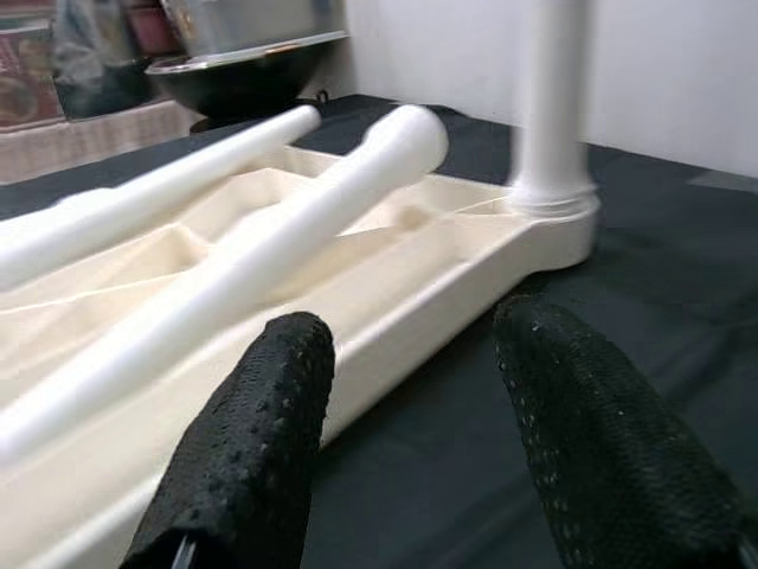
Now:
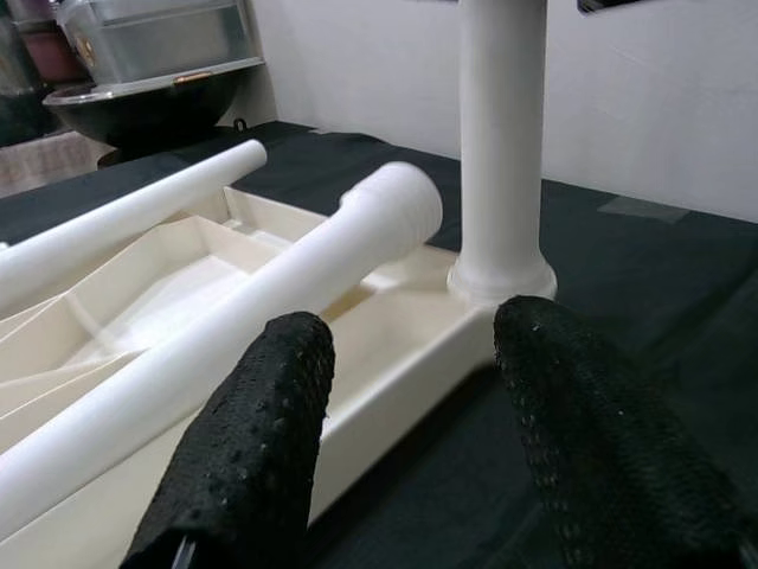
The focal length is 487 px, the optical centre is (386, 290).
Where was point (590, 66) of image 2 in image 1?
[693, 32]
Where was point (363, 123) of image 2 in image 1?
[442, 96]
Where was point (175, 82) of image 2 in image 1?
[265, 53]
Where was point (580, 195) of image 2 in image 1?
[669, 169]
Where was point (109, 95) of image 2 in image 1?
[203, 65]
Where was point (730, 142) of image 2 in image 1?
out of view
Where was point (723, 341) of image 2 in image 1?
out of view
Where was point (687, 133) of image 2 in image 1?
out of view
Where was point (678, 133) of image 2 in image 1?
out of view
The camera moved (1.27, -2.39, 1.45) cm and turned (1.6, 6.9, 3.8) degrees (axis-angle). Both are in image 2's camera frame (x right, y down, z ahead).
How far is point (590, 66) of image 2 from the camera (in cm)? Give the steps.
In image 1: (693, 32)
Lens distortion: small
Without the rotation = (693, 32) rotated by (-1.6, -6.9, -3.8) degrees = (597, 48)
Parallax in y = 48 - 66 = -18 px
Pixels from centre = 48 - 290 = -242 px
Depth = (focal length * move down - pixels from centre * move ahead) / parallax = (487 * (-2.39) - (-242) * 1.45) / (-18) = (-1163.93 - (-350.9)) / (-18) = -813.03 / (-18) = 45.2 cm
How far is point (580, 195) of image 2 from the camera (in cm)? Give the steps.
In image 1: (669, 169)
Lens distortion: small
Without the rotation = (669, 169) rotated by (-1.6, -6.9, -3.8) degrees = (586, 174)
Parallax in y = 174 - 195 = -21 px
Pixels from centre = 174 - 290 = -116 px
Depth = (focal length * move down - pixels from centre * move ahead) / parallax = (487 * (-2.39) - (-116) * 1.45) / (-21) = (-1163.93 - (-168.2)) / (-21) = -995.73 / (-21) = 47.4 cm
